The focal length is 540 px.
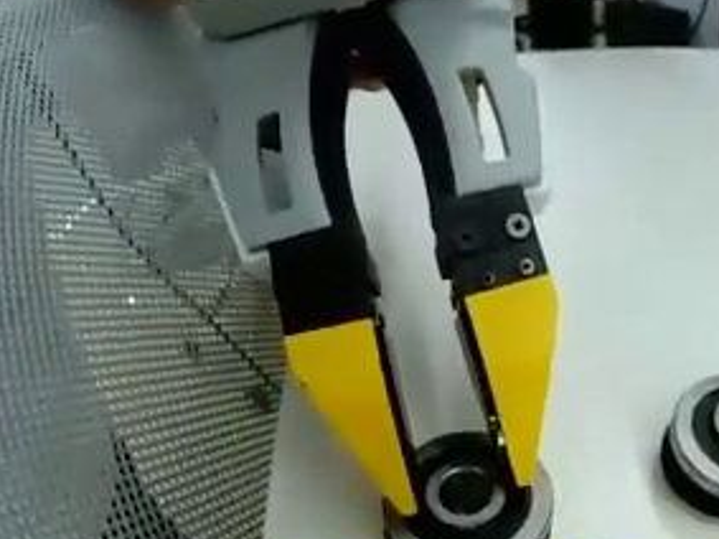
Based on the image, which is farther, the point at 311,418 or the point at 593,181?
the point at 593,181

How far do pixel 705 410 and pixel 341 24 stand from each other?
0.461 ft

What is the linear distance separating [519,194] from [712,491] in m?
0.088

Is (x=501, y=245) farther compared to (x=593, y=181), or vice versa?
(x=593, y=181)

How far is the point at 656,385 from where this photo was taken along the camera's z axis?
15.0cm

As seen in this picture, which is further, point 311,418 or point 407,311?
point 407,311

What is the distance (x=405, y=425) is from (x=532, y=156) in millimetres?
68

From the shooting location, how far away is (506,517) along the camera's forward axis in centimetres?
11.0

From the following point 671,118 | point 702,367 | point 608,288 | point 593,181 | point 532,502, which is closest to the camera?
point 532,502

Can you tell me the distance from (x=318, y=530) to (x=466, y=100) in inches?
4.70

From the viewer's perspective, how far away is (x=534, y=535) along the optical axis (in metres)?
0.106

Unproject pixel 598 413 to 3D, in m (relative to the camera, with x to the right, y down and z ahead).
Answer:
(0.072, 0.044, 0.148)

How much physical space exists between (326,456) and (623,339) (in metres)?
0.109

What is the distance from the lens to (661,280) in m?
0.189

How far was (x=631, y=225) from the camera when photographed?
0.740ft

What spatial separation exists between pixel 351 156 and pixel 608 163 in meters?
0.165

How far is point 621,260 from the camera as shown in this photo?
20.5 cm

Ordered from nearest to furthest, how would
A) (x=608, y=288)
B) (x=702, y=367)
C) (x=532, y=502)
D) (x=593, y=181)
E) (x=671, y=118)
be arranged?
(x=532, y=502) < (x=702, y=367) < (x=608, y=288) < (x=593, y=181) < (x=671, y=118)

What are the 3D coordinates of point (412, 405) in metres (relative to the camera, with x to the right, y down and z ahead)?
(0.017, 0.044, 0.169)

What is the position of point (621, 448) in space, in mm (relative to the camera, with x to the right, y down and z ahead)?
(74, 52, 135)

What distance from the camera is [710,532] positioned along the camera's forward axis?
105mm

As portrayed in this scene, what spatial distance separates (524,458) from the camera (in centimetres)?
11.1

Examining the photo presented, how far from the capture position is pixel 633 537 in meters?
0.112
